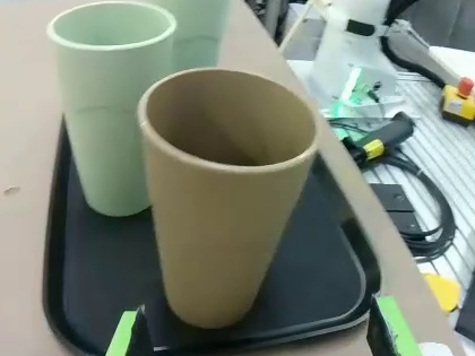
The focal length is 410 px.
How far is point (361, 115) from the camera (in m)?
0.782
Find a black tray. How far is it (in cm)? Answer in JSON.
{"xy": [102, 259], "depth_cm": 29.4}
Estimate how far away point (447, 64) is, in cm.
96.6
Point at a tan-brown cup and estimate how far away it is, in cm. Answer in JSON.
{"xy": [230, 137], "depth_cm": 24.1}
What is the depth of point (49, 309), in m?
0.241
